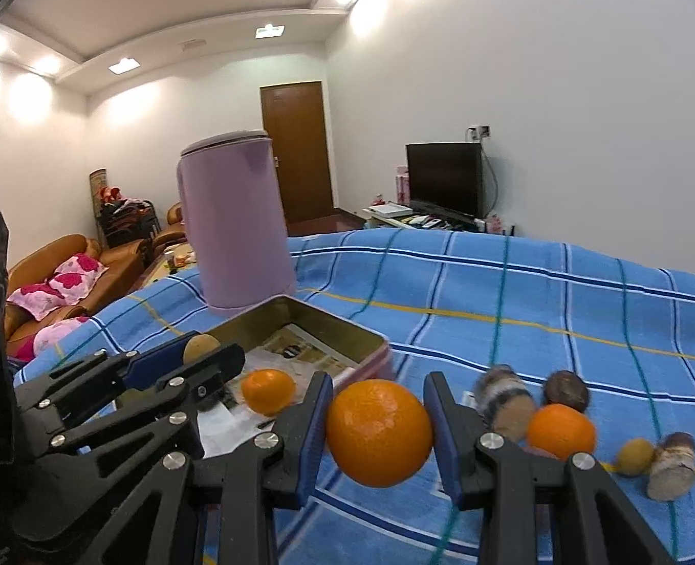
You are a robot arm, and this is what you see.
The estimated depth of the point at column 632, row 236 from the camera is 0.884 m.
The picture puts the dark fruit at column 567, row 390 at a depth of 0.174 m.
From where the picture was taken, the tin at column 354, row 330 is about 0.250 m away.
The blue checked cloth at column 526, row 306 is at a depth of 0.306 m.
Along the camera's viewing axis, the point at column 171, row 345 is 0.155 m out.
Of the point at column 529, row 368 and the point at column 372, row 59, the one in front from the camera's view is the point at column 529, row 368.
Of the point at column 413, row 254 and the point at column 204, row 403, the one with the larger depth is the point at column 413, row 254.
